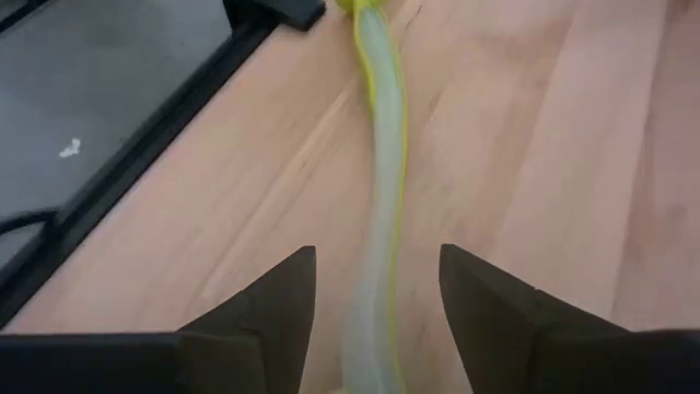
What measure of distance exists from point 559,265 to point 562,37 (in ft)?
0.44

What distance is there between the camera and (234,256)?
0.457 ft

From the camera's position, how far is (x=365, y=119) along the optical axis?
0.557ft

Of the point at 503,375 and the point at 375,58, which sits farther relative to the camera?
the point at 375,58

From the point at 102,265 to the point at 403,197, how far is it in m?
0.12

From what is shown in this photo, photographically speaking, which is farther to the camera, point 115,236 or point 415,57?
point 415,57

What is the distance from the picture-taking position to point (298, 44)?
7.71 inches

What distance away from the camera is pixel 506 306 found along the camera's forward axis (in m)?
0.07

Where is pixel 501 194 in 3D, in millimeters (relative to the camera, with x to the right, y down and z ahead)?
(65, -2, 149)

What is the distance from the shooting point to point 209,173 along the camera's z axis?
15.8 centimetres

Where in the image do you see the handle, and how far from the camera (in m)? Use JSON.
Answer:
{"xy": [376, 312], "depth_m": 0.127}

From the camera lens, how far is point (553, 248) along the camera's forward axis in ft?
0.45

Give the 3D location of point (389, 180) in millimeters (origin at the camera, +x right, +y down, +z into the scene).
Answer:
(18, -8, 150)

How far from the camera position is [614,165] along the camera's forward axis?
154 mm

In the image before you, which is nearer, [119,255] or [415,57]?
[119,255]

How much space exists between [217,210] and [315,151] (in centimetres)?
5.0

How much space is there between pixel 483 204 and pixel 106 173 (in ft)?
0.55

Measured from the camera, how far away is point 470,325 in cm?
8.4
